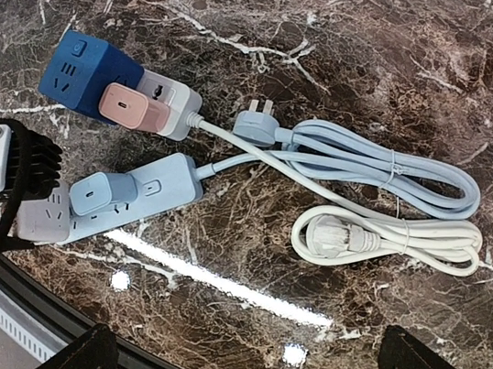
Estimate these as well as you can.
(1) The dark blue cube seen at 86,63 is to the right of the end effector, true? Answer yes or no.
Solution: no
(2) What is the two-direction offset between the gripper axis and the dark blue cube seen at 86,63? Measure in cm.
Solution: It's 12.4 cm to the left and 8.5 cm up in the gripper's frame.
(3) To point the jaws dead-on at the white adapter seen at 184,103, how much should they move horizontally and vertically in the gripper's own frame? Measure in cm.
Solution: To center the white adapter seen at 184,103 on the tool axis, the gripper moves 5.5 cm to the left and 4.2 cm up.
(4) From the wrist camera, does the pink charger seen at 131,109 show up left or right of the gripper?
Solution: I'm going with left.
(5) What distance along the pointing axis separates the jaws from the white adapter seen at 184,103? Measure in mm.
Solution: The white adapter seen at 184,103: 198 mm.
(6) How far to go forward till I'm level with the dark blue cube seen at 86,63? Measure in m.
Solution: Approximately 0.163 m.
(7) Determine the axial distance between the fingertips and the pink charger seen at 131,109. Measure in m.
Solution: Around 0.158 m to go.
